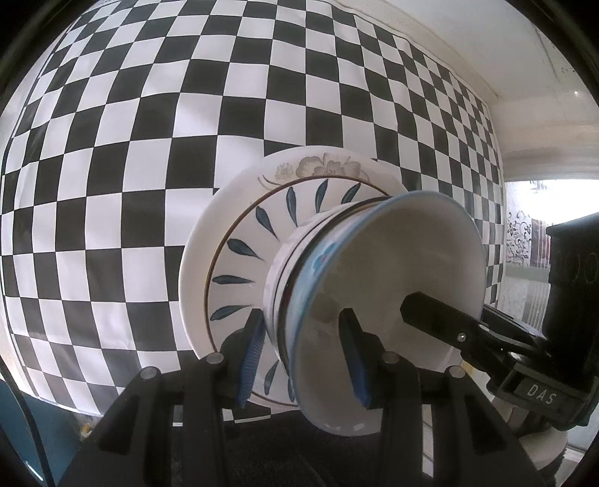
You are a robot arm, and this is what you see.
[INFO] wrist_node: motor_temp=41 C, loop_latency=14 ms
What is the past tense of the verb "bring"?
Brought
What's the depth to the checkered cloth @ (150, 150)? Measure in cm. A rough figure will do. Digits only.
13
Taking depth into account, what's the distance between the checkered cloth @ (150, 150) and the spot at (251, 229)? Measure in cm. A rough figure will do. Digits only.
10
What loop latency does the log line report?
14 ms
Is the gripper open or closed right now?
Partly open
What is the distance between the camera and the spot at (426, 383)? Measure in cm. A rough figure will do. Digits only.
6
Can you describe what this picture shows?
A black gripper is at a tilted stack of bowls on top of plates, on a black and white checkered surface.
